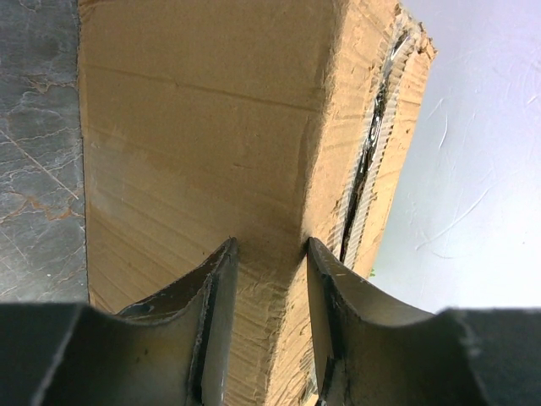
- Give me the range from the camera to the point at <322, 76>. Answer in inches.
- 4.5 in.
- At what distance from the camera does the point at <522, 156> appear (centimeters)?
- 62.7 cm.
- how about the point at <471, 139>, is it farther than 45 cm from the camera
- Yes.
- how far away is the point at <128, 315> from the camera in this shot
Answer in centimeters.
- 7.0 cm.
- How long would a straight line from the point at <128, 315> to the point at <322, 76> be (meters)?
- 0.093 m.
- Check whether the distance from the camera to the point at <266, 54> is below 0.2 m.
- Yes.
